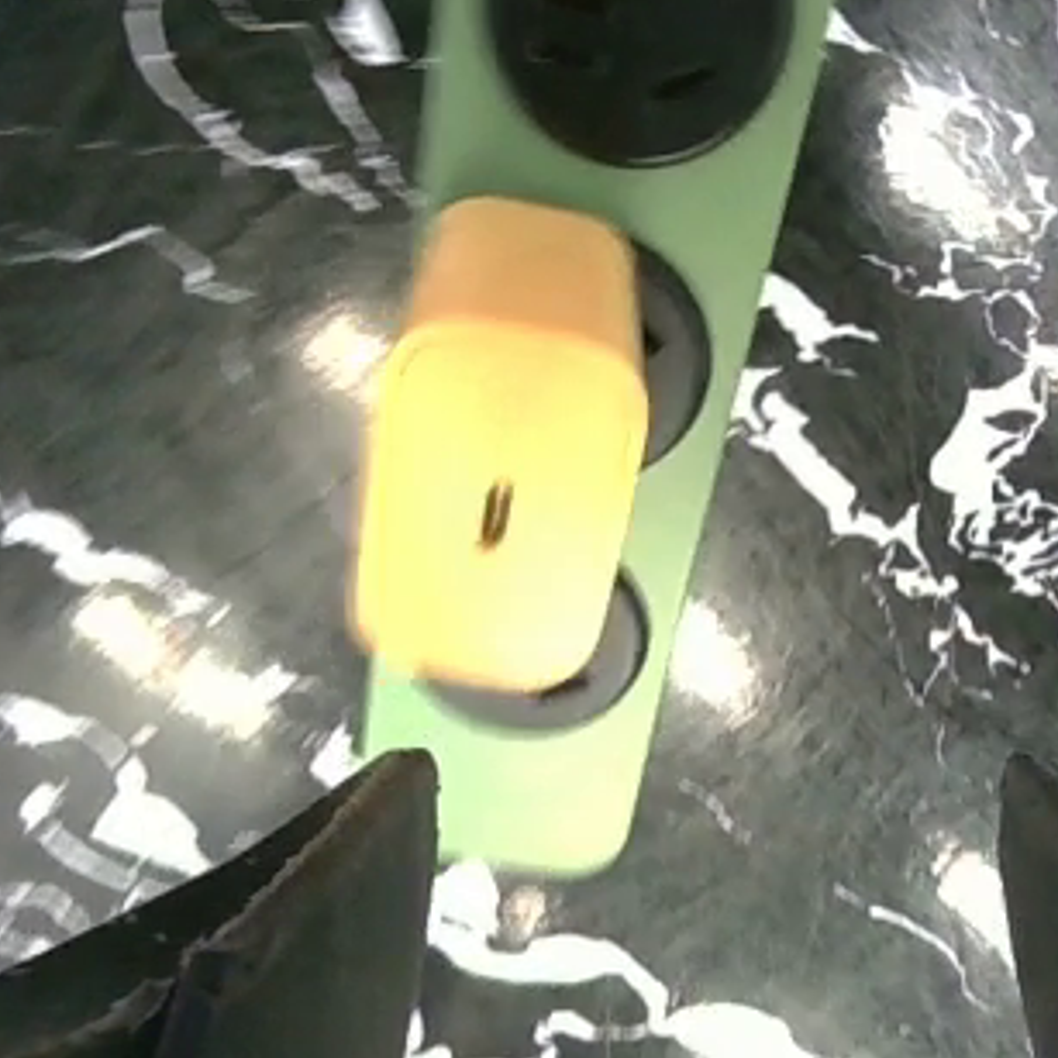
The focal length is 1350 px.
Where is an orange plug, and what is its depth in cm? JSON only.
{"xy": [504, 442], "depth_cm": 13.7}
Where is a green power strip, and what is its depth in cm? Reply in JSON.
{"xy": [529, 801], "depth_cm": 22.1}
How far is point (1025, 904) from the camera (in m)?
0.137
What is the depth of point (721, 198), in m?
0.171
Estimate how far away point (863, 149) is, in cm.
19.6
